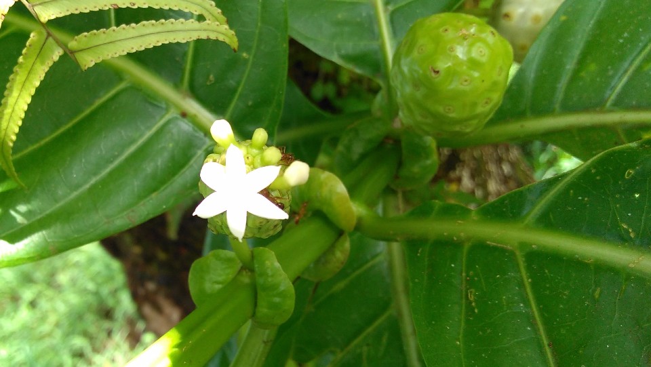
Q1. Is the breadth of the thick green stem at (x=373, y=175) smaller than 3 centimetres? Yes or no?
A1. Yes

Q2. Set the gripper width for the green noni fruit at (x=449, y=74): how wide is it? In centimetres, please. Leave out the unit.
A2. 3.4

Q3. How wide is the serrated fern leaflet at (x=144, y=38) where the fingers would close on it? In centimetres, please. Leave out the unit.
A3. 0.6

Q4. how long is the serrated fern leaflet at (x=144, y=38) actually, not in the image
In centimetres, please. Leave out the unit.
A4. 3.8

